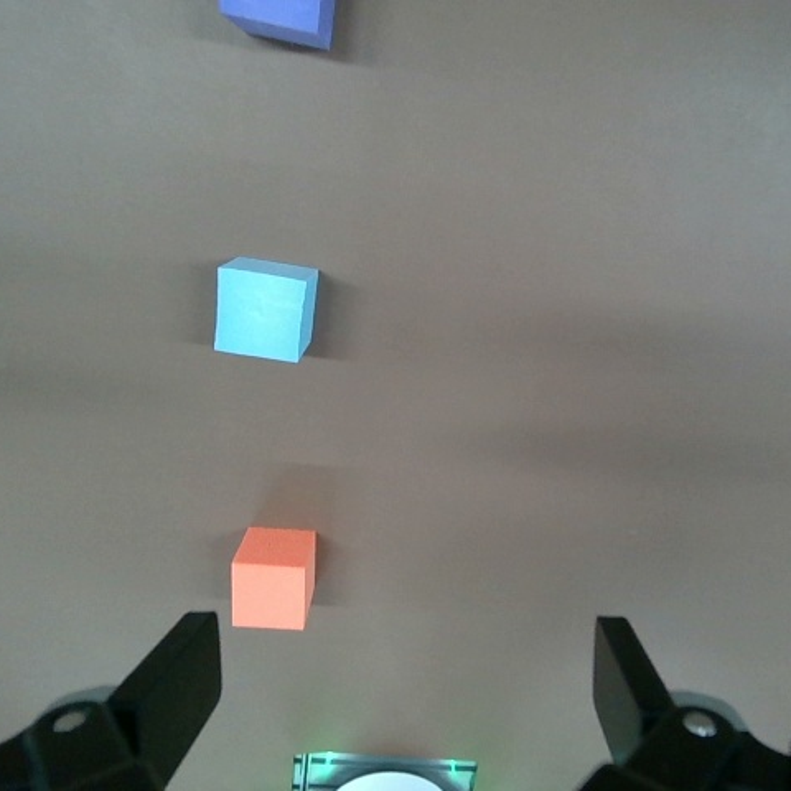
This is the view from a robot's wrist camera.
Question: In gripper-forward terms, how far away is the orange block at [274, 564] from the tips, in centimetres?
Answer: Roughly 35.2 centimetres ahead of the tips.

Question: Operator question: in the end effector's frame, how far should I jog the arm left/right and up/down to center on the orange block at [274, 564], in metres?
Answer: In the end effector's frame, pointing the fingers straight at the orange block at [274, 564] calls for a shift of 0.136 metres to the left and 0.119 metres down.

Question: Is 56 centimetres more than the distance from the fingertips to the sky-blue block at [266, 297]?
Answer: yes

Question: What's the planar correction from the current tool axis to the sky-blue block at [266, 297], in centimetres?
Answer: Move 11.9 centimetres to the left and 9.7 centimetres up.

